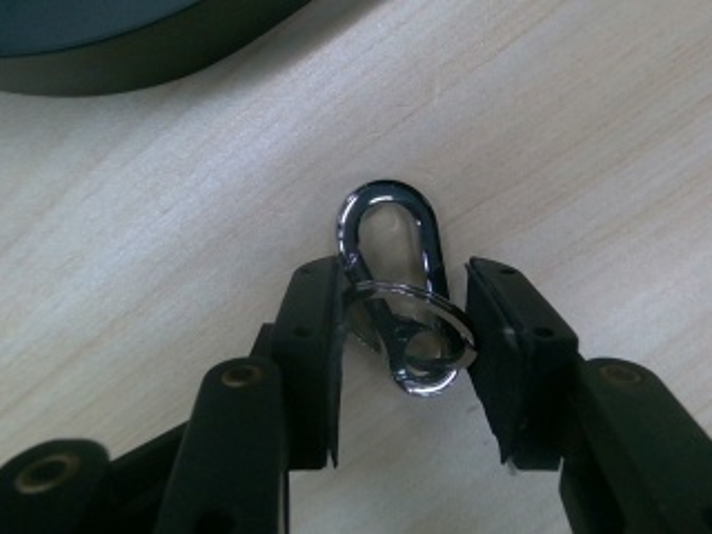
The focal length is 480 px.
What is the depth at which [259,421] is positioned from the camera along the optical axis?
61 millimetres

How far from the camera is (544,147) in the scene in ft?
0.368

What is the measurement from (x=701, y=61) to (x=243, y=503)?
134 mm

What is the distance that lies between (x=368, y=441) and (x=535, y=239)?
0.064 metres

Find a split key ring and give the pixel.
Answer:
(421, 323)

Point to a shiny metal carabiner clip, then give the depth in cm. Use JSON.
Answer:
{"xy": [392, 254], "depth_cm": 9.3}

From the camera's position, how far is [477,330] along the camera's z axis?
0.091 meters

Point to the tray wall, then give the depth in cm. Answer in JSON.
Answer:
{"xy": [90, 67], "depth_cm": 8.4}

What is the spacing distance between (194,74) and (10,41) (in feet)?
0.125

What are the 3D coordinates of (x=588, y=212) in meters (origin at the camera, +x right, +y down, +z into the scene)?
(0.056, -0.013, 0.116)

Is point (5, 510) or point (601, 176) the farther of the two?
point (601, 176)

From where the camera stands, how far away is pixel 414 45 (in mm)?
106

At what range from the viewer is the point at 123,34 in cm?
7.5

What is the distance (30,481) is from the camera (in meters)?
0.054

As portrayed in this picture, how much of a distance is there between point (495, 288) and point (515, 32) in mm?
62

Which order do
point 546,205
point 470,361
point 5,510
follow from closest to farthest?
point 5,510 → point 470,361 → point 546,205

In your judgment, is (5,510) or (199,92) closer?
(5,510)

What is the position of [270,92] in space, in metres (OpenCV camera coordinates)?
(-0.019, -0.038, 0.105)

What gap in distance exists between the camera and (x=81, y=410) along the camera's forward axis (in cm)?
11.3

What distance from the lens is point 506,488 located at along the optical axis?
12.5cm
